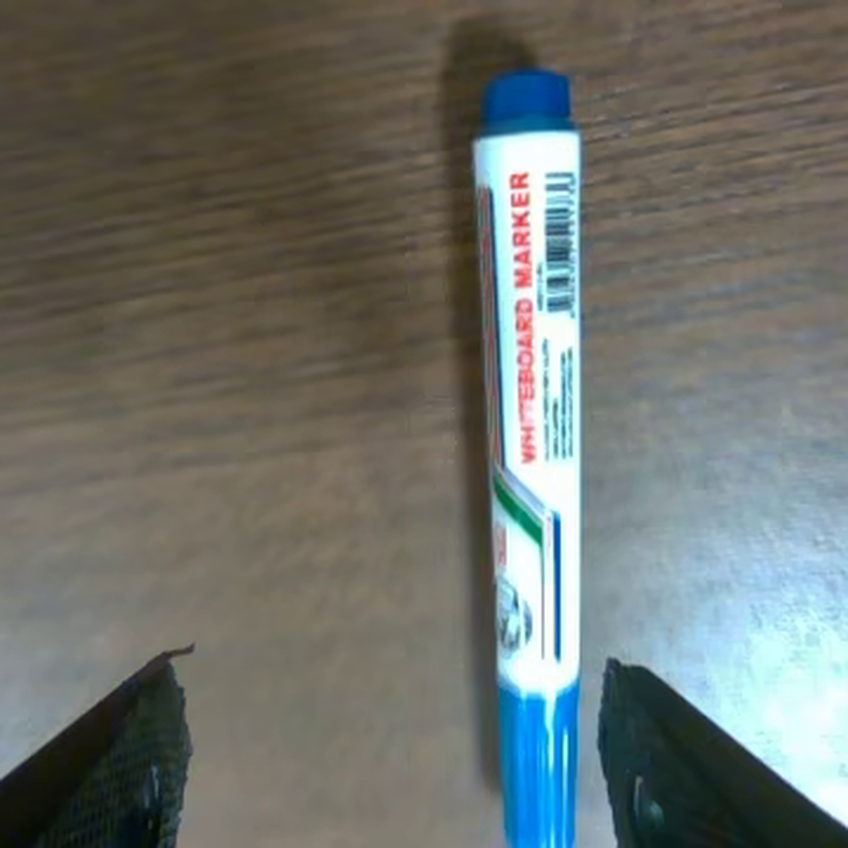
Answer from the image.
1. Report fingertip-to-blue-capped marker at (528, 163) range. No need to be exact.
7 centimeters.
